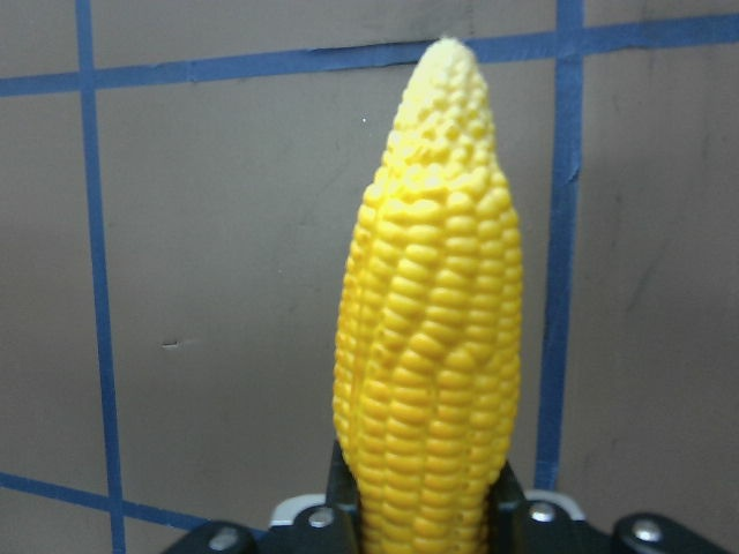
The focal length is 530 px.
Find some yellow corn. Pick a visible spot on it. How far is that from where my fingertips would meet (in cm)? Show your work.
Where the fingertips would meet: pixel (413, 470), depth ≈ 16.0 cm
Yellow corn: pixel (427, 368), depth ≈ 11.4 cm
Forward = object depth - fingertip depth = 11.4 - 16.0 = -4.6 cm
Right of the fingertips ≈ 0.0 cm
Down from the fingertips ≈ -3.9 cm
Straight-line distance = √(forward² + right² + down²) = √((-4.6)² + 0.0² + (-3.9)²) = 6.0 cm
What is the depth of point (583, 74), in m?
0.208
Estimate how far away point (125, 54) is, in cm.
27.1
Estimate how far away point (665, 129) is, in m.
0.202
